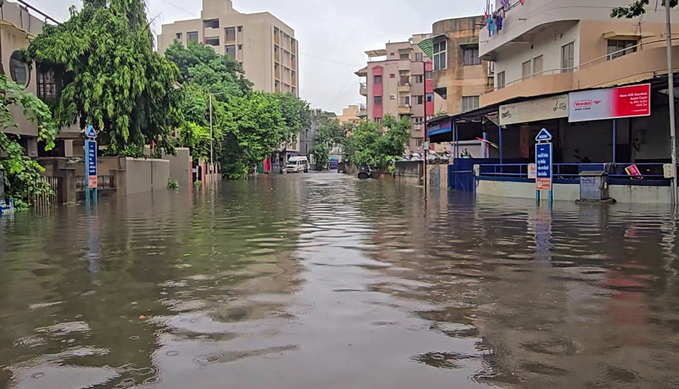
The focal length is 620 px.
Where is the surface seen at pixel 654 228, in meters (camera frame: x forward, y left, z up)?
(13.08, -6.51, -0.71)

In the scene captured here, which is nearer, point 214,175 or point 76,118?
point 76,118

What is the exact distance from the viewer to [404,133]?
54.2 metres

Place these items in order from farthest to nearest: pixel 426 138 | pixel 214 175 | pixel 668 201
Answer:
pixel 214 175 → pixel 426 138 → pixel 668 201

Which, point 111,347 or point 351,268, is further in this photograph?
point 351,268

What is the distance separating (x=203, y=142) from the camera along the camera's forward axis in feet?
160

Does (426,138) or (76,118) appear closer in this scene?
(76,118)

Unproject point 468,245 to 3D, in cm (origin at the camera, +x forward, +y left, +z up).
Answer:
(1079, -222, -88)

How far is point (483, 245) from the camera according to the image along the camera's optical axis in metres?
10.8

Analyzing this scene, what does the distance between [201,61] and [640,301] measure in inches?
2350

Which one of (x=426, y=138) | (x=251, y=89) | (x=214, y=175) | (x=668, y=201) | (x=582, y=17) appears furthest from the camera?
(x=251, y=89)

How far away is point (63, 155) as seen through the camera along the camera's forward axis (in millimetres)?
31788

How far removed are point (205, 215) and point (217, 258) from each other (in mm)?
8128

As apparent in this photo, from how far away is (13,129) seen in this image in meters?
22.9

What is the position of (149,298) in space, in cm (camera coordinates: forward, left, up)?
(660, 204, -112)

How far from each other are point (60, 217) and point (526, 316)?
13.5 meters

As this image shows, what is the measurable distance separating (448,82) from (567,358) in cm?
3849

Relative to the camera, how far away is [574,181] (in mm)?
22272

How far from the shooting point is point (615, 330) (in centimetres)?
543

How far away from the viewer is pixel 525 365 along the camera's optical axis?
4545 mm

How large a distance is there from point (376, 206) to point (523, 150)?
1299cm

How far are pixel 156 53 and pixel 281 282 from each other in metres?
24.1

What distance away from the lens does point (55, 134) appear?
59.8 feet
